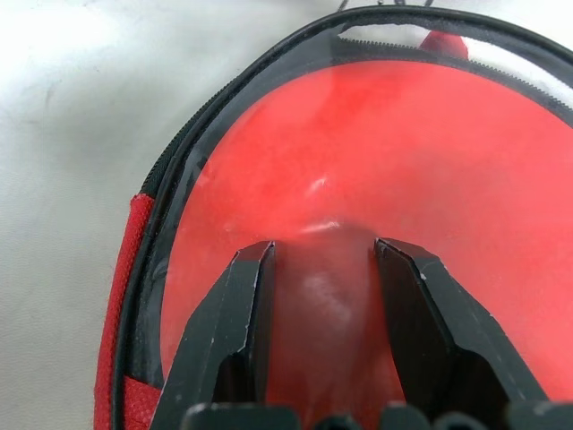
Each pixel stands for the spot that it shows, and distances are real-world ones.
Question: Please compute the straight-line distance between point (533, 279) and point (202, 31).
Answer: approximately 0.165 meters

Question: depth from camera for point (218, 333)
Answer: approximately 0.062 meters

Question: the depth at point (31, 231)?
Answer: approximately 0.124 meters

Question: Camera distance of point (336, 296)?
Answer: approximately 0.098 meters

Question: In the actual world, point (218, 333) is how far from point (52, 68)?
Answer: approximately 0.152 meters

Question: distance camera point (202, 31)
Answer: approximately 0.165 meters

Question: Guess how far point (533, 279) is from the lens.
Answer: approximately 0.101 meters

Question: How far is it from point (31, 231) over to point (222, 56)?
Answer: approximately 0.105 meters

